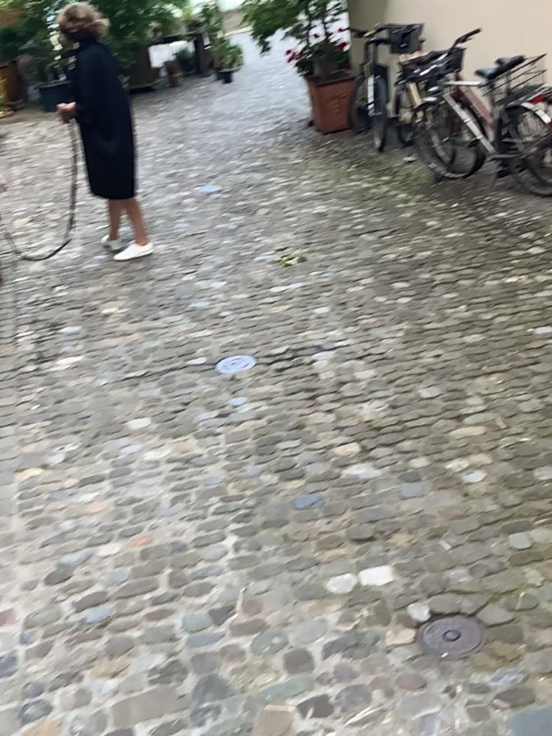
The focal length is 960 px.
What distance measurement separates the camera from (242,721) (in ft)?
7.97

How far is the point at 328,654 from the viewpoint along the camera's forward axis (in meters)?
2.62

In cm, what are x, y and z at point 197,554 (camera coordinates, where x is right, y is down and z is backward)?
(-25, 60, -314)

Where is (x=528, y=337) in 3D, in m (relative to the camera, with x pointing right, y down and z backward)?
(1.15, -0.14, -4.36)

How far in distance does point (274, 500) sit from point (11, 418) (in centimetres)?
146

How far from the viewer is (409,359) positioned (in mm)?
4295

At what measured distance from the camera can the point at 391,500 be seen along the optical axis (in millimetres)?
3293

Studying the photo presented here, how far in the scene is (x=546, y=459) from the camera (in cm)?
338

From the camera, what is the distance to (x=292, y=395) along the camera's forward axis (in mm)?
4128

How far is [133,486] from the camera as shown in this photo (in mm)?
3597

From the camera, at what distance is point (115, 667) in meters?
2.68

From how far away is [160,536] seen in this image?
3267 mm

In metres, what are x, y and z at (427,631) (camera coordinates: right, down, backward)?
(0.42, 0.72, -2.64)
